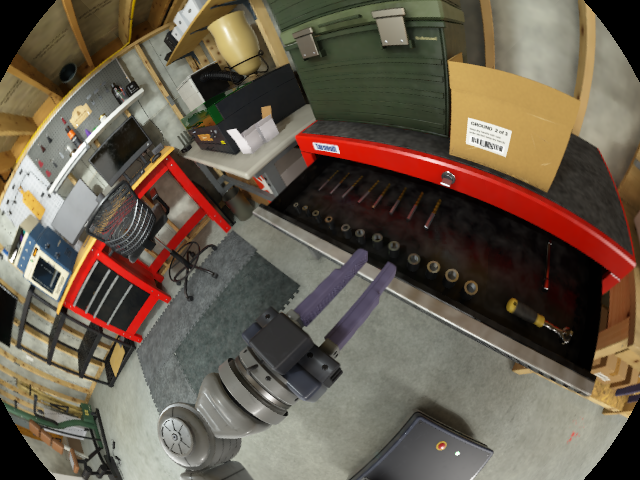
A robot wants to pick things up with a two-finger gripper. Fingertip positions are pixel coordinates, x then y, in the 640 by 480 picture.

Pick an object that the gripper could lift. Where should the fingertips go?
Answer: [[458, 285], [475, 300]]

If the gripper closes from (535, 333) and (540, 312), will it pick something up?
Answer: Yes

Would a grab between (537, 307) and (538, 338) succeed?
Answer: Yes

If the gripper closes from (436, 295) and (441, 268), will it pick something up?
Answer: No

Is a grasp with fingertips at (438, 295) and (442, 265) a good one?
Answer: No

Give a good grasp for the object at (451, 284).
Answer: [[446, 296], [451, 266]]

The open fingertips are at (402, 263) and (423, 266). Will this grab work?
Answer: Yes

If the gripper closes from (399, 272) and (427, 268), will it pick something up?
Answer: No

